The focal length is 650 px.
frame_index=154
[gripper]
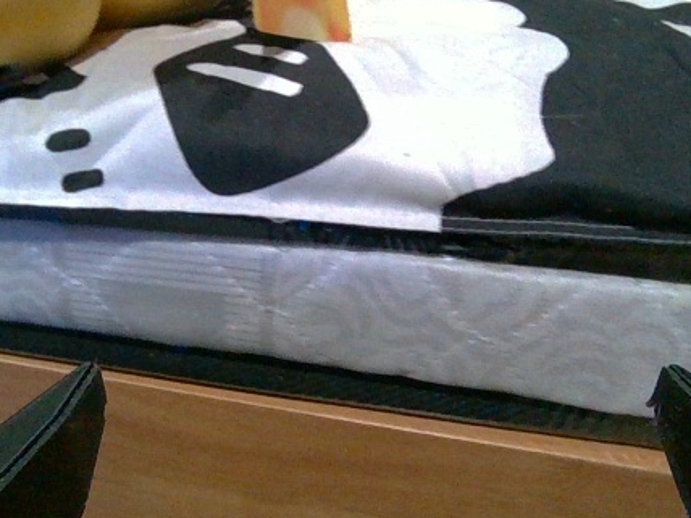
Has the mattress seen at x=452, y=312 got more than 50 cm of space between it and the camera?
nope

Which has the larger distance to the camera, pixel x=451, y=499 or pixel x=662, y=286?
pixel x=451, y=499

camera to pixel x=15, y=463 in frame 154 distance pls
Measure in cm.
7.5

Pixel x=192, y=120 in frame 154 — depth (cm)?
21.4

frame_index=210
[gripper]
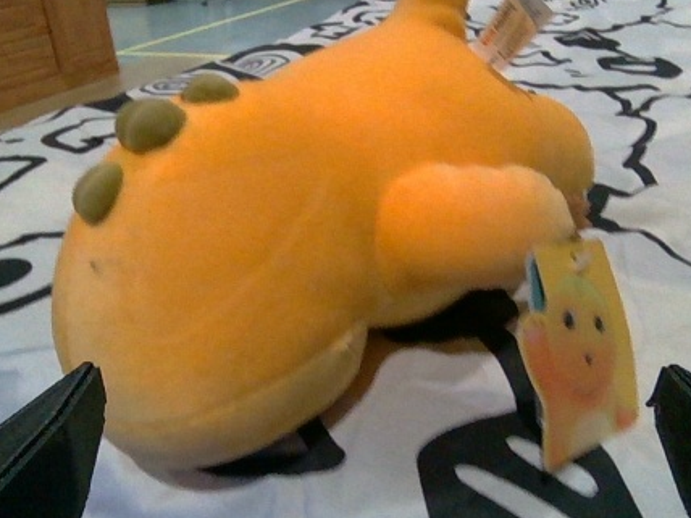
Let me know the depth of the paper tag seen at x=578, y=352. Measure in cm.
21.6

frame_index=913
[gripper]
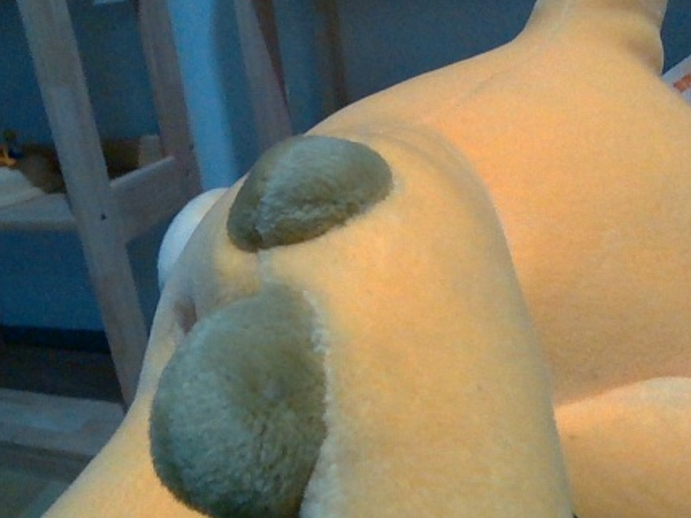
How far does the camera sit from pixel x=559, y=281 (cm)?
11.2

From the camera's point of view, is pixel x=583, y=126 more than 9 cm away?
yep

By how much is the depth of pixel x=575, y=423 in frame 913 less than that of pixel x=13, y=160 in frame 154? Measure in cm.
11.2

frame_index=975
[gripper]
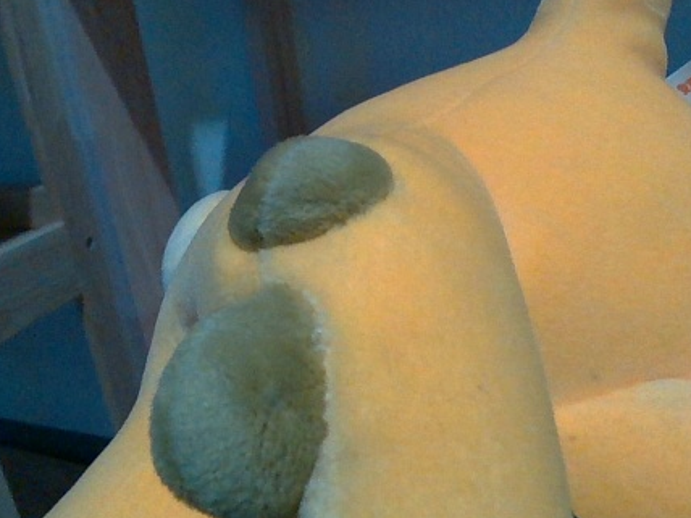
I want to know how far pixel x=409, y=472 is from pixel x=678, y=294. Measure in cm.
7.7

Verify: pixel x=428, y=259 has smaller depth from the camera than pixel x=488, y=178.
yep

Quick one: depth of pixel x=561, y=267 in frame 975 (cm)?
10.9

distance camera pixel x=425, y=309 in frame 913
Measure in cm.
7.1

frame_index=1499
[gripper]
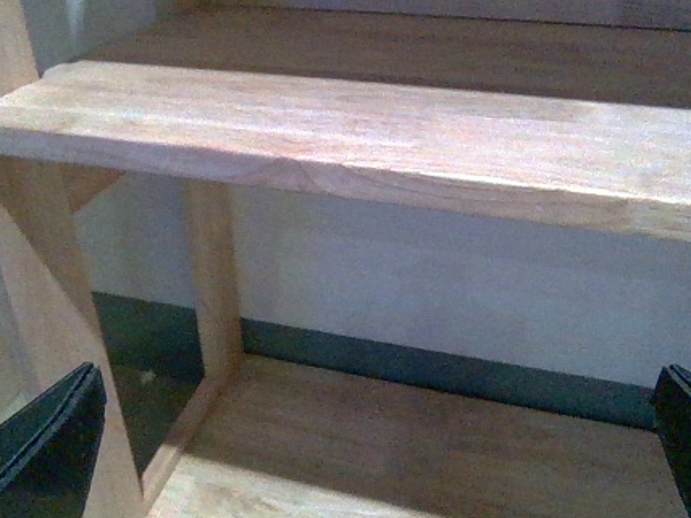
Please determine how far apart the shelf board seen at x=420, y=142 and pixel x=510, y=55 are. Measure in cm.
16.1

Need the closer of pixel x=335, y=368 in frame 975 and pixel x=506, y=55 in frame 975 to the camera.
pixel x=335, y=368 in frame 975

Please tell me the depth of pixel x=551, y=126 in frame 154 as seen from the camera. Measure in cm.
20.9

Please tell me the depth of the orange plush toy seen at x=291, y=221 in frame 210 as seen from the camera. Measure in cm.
20.6

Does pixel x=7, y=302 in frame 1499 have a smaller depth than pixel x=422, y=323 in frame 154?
nope

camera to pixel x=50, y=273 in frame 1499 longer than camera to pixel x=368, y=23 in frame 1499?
nope

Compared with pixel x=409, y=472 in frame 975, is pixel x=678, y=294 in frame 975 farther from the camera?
yep

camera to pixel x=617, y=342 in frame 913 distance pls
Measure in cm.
11.4

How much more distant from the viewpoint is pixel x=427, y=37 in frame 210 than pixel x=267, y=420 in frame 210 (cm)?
6.3

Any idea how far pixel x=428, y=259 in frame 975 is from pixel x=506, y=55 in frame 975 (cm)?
9.1

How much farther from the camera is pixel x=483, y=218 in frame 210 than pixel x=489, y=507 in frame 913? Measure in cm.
15.1

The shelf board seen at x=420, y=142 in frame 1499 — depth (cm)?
28.8

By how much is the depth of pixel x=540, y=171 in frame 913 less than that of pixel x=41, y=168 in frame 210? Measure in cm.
34.1

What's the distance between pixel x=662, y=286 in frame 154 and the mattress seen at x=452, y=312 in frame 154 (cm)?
6.3

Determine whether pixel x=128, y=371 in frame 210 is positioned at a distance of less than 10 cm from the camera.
nope

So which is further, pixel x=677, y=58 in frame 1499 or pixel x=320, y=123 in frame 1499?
pixel x=677, y=58 in frame 1499

